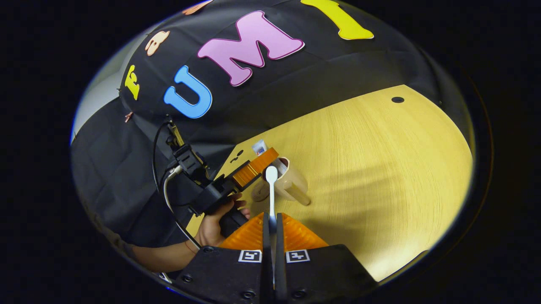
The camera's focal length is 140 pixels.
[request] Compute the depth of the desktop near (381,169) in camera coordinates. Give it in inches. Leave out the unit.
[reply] 8.8
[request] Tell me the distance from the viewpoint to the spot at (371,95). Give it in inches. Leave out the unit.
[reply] 15.9
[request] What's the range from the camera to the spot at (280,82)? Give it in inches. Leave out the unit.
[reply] 18.7
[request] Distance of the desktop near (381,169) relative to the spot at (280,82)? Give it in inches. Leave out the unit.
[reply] 19.2
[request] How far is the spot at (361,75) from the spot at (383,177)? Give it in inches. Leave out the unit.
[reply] 17.5
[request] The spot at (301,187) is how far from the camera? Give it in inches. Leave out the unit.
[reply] 11.8
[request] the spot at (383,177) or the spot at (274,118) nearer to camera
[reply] spot at (383,177)
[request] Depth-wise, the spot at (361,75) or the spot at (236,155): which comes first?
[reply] spot at (361,75)
